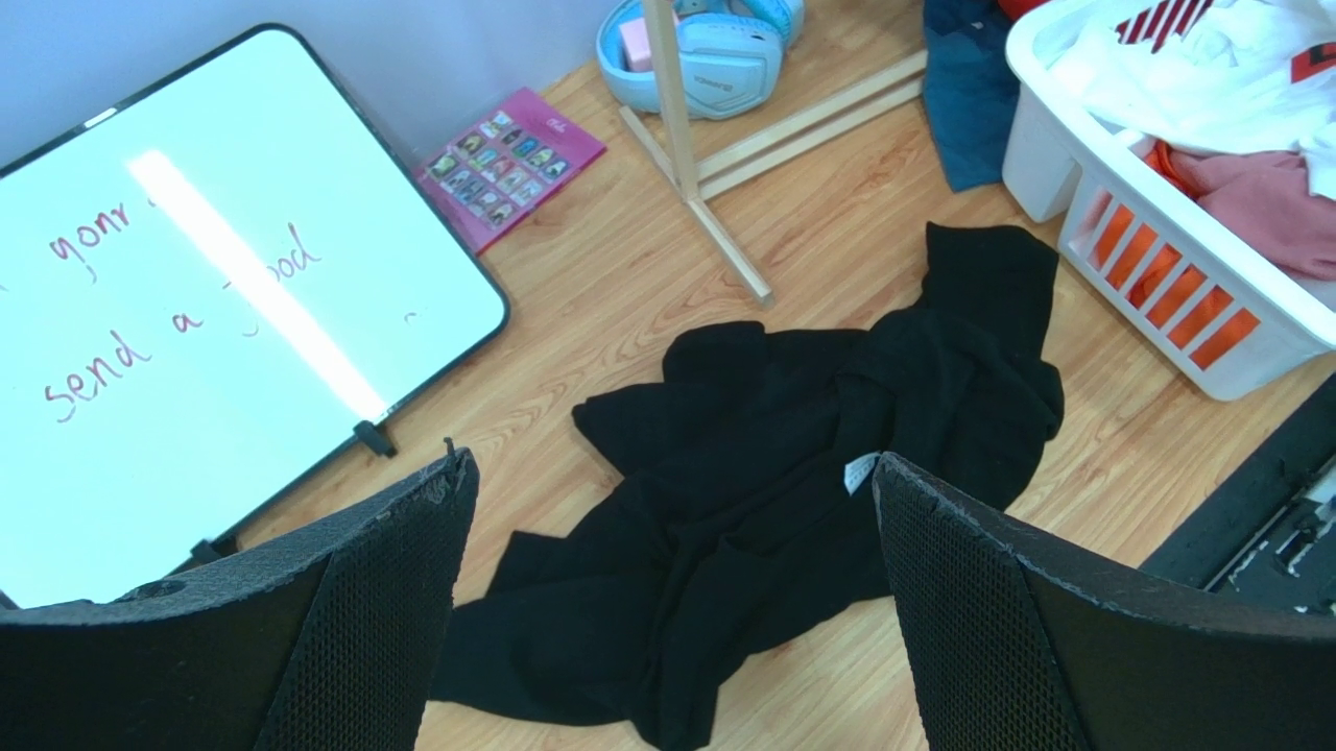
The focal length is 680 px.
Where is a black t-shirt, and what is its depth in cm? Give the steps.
Pixel: (753, 422)
Opposite edges: (472, 707), (1052, 253)
Apparent size = sqrt((1052 - 472)^2 + (707 - 253)^2) = 737 px
Physical size ≈ 54.5 cm
Depth = focal length * physical size / apparent size = 680 * 54.5 / 737 = 50.3 cm
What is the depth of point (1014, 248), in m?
0.54
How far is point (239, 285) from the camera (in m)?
0.52
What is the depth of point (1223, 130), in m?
0.48
